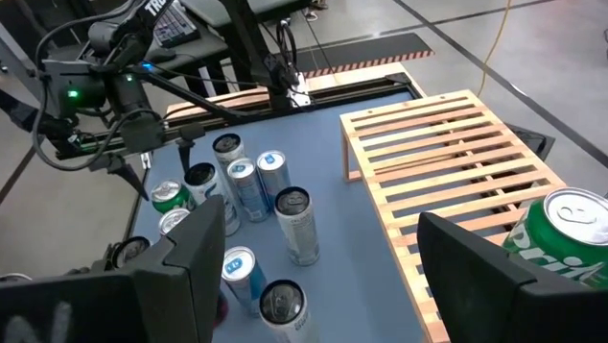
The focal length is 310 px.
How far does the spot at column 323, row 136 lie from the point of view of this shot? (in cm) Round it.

I'd estimate 81 centimetres.

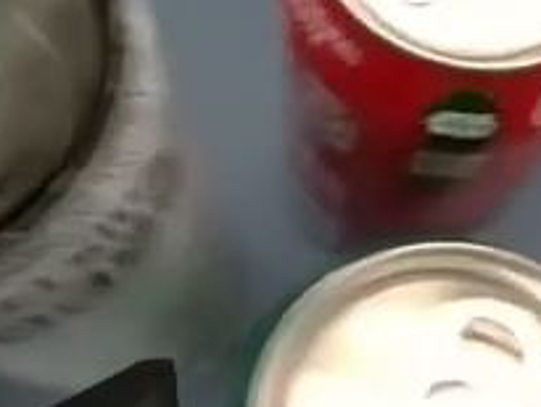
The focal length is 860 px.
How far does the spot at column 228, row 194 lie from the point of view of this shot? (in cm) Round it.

I'd estimate 26 centimetres.

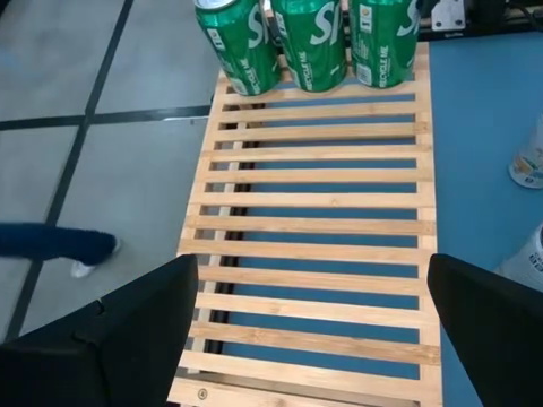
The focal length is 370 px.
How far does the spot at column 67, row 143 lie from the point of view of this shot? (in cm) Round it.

I'd estimate 186 centimetres.

